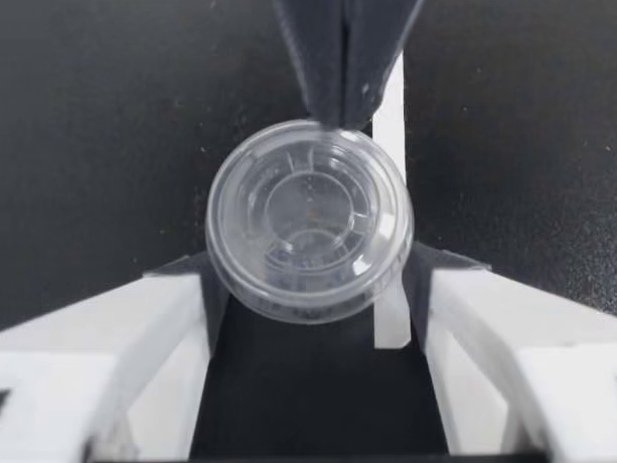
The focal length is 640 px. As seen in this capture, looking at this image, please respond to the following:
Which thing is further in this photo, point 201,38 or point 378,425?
point 201,38

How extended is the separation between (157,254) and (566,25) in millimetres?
137

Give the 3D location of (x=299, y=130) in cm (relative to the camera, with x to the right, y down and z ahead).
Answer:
(-0.2, -2.2, 13.8)

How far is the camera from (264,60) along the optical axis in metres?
0.190

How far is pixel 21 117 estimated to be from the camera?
186mm

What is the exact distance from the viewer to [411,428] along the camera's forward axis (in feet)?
0.487

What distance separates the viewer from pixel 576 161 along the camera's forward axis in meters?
0.174

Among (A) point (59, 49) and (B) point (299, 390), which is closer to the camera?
(B) point (299, 390)

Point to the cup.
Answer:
(307, 218)

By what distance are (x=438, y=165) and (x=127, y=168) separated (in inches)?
3.36

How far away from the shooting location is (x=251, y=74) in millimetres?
189

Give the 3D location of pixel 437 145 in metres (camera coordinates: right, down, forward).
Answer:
(0.036, -0.024, 0.177)

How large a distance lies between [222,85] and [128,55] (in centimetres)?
3.1

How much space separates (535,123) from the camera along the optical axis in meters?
0.179

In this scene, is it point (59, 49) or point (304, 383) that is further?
point (59, 49)

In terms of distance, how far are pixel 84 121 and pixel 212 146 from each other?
3.8 centimetres

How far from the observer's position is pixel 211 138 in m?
0.181

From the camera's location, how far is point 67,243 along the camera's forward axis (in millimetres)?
170
